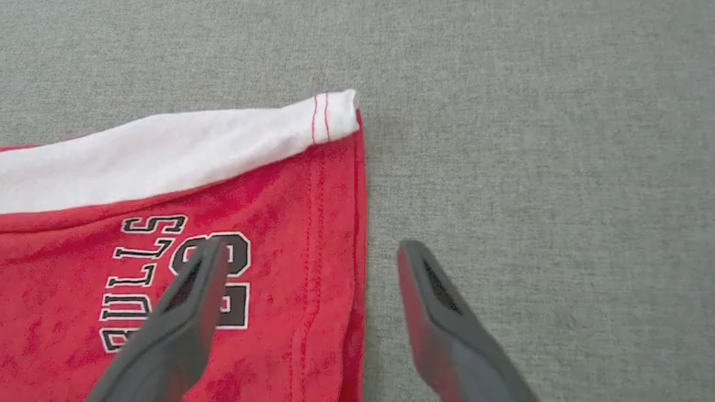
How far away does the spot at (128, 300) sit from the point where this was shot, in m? Roughly 0.170 meters from the viewpoint.
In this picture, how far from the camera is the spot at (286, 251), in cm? 17.4 centimeters from the camera.
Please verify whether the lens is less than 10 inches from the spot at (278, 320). Yes.
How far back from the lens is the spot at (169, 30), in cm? Close to 24.9 centimeters.
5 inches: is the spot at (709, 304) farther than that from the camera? Yes.
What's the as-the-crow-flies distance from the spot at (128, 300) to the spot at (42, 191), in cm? Best guess: 7.1 centimeters.
